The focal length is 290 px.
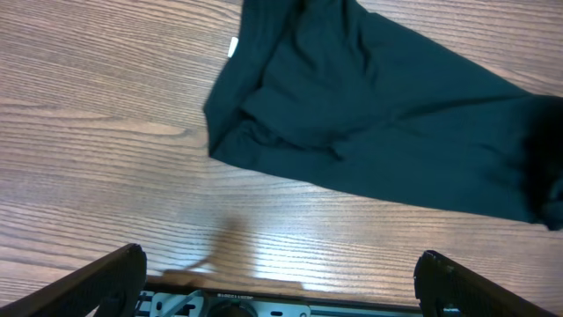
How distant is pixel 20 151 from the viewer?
33.4cm

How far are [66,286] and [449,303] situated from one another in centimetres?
9.7

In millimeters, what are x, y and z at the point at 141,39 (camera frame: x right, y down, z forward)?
(-171, -144, 342)

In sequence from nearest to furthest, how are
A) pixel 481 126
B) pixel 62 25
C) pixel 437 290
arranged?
1. pixel 437 290
2. pixel 62 25
3. pixel 481 126

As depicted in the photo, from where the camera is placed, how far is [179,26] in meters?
0.346

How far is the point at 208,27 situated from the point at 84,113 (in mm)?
181

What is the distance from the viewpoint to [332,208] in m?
0.396

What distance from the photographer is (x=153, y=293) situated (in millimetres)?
344

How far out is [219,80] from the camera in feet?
1.167

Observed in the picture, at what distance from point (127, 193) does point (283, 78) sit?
24.4 centimetres

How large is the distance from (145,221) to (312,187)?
0.723 feet

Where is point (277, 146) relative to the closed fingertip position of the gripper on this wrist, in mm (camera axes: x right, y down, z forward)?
(-6, -50, 277)

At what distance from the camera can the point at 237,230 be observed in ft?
1.246

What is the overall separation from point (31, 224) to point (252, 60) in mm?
335

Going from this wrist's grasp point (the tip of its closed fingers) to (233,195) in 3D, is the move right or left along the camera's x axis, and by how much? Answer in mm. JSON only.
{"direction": "left", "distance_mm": 63}

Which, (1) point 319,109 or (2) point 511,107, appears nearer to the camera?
(1) point 319,109

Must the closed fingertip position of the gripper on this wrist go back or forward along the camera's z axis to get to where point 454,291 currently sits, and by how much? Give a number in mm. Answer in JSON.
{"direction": "back", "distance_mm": 20}

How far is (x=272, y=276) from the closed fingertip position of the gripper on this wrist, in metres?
0.324

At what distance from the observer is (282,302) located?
37.3 cm

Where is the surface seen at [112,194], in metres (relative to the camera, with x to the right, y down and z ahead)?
(-0.212, 0.043, 0.353)

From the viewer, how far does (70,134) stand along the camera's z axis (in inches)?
13.38

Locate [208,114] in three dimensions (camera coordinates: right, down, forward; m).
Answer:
(-0.093, -0.056, 0.357)

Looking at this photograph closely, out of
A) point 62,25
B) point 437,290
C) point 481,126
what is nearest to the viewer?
point 437,290

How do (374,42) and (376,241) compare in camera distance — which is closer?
(374,42)

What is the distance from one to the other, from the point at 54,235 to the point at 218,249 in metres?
0.199

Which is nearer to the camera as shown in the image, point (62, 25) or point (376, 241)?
point (62, 25)

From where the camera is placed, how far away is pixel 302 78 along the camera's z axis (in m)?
0.369
